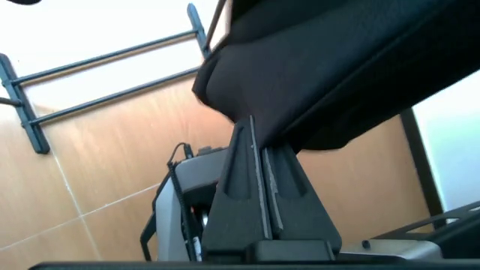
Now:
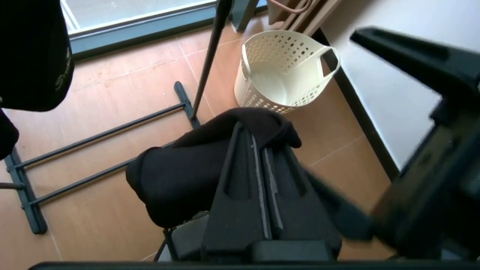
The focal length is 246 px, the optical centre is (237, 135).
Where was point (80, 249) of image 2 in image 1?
[84, 173]
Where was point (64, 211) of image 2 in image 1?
[66, 134]
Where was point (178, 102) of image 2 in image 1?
[191, 27]
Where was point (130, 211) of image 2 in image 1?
[134, 141]
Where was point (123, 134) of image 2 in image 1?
[128, 58]
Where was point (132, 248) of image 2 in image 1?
[136, 178]
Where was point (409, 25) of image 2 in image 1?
out of view
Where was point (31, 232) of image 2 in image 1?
[33, 150]
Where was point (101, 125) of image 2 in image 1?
[104, 45]
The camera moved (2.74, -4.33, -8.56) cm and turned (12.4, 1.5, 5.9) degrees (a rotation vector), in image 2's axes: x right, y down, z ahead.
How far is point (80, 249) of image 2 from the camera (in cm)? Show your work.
In image 1: (84, 173)
Lens distortion: small
Without the rotation = (84, 173) rotated by (-12.4, -1.5, -5.9) degrees = (72, 249)
Parallax in x = 72 - 80 = -8 px, too small to triangulate
Estimated depth ≈ 95.1 cm
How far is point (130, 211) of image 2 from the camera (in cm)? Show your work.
In image 1: (134, 141)
Lens distortion: small
Without the rotation = (134, 141) rotated by (-12.4, -1.5, -5.9) degrees = (127, 207)
Parallax in y = 207 - 211 = -4 px, too small to triangulate
Estimated depth ≈ 103.8 cm
